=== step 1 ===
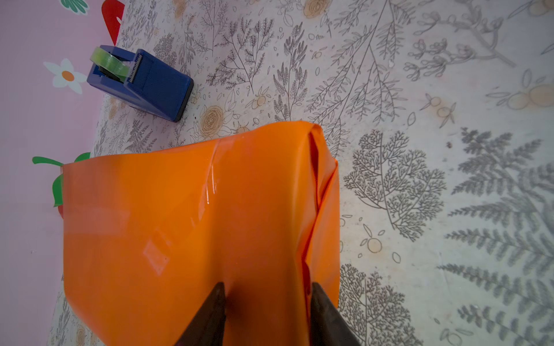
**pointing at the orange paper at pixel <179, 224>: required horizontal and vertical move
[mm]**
51 to the left, 16 up

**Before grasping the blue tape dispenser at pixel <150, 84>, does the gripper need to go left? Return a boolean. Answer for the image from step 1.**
True

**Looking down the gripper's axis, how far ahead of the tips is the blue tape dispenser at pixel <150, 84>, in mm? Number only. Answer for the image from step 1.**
196

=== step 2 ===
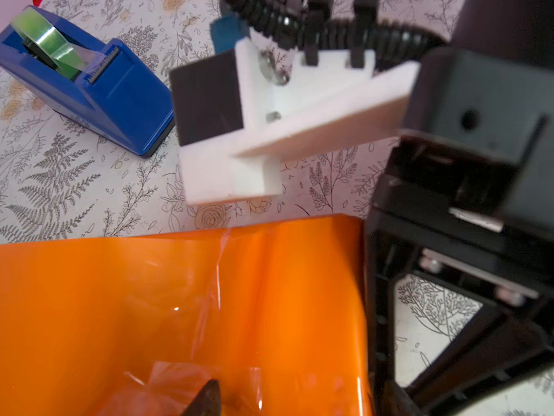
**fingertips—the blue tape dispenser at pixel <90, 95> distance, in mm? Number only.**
233

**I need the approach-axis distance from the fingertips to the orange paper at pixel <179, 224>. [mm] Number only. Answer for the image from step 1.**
30

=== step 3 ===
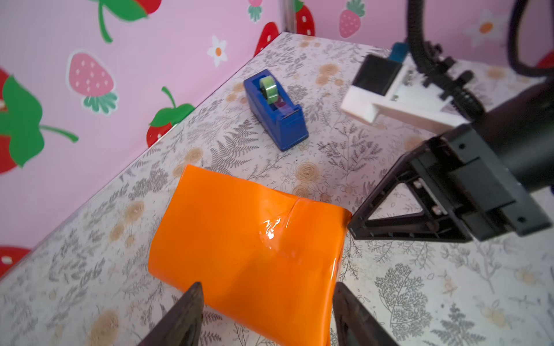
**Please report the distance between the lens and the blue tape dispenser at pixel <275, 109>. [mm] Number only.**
350

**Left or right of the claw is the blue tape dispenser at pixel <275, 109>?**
right

